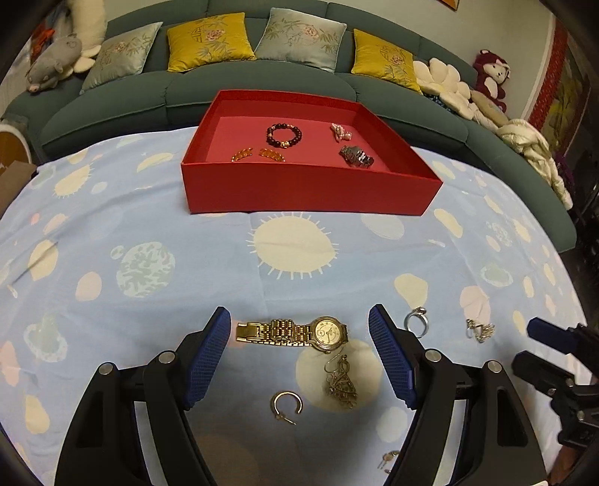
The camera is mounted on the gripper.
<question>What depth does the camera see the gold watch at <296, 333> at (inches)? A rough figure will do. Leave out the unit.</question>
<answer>5</answer>
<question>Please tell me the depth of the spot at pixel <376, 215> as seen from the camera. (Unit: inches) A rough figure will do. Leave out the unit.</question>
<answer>9</answer>
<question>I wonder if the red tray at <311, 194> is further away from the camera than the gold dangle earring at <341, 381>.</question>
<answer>yes</answer>
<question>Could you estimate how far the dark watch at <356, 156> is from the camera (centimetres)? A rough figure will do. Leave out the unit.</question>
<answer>26</answer>
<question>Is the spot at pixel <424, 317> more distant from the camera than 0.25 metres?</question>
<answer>no</answer>
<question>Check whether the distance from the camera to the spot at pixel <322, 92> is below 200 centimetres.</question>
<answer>yes</answer>
